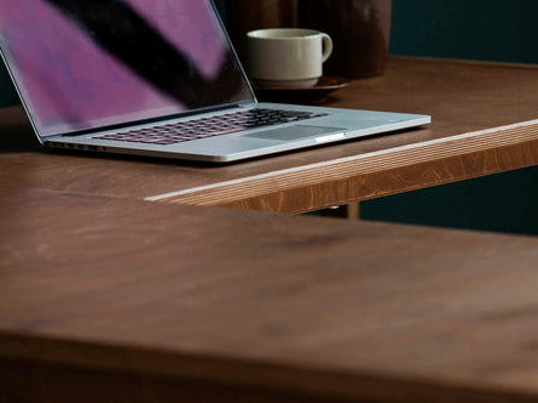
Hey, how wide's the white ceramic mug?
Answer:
Something like 0.06 m.
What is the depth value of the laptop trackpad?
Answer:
2.27 m from the camera.
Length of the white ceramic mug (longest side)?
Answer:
Roughly 0.09 m at its longest.
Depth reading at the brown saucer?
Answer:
Roughly 2.47 m from the viewpoint.
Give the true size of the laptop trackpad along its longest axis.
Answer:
Best guess, 0.10 m.
